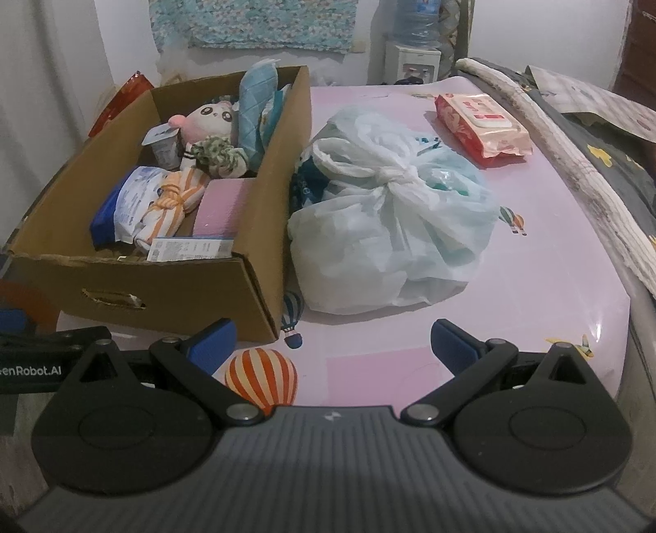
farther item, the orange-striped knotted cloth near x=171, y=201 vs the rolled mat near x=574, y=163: rolled mat
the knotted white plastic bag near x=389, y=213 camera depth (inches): 9.4
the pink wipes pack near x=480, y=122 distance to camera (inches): 18.2
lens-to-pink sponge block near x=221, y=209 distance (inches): 13.1
